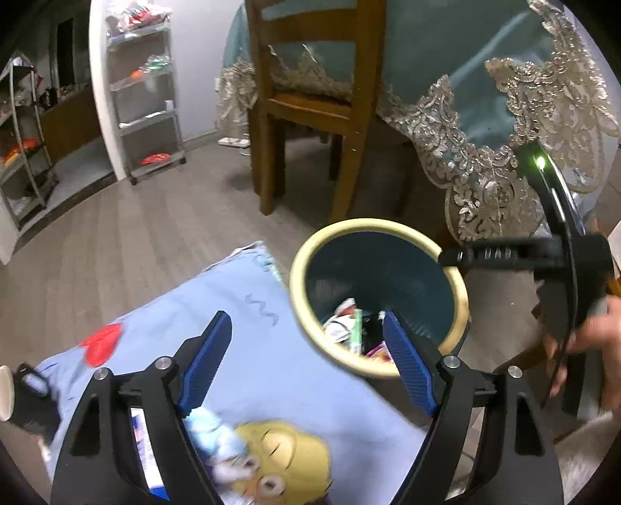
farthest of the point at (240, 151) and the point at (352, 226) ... the point at (240, 151)
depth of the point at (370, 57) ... 29 cm
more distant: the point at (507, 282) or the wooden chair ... the point at (507, 282)
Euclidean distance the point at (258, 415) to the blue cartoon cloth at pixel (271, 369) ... 6 cm
